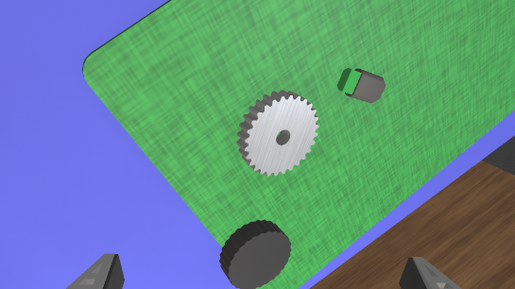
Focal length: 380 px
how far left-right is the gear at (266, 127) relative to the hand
Right: 0.8 centimetres.
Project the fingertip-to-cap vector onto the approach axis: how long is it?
10.2 centimetres.
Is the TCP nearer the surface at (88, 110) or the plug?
The surface at (88, 110).
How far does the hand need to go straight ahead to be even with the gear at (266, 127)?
11.9 centimetres.
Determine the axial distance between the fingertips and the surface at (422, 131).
20.5 centimetres.
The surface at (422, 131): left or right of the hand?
Right.
